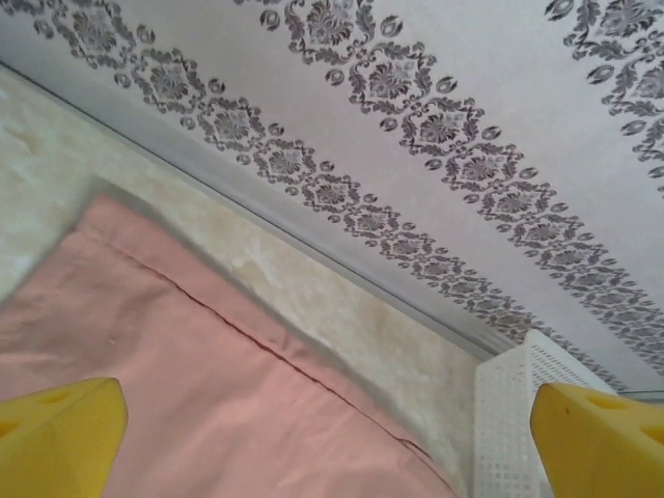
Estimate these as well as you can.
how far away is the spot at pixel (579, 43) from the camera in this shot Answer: 253 mm
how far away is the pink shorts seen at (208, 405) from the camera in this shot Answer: 345 mm
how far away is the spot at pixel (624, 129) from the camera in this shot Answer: 300 mm
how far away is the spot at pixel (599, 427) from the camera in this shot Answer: 73 mm
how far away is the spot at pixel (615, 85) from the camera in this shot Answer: 273 mm
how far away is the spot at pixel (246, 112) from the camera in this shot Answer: 345 mm
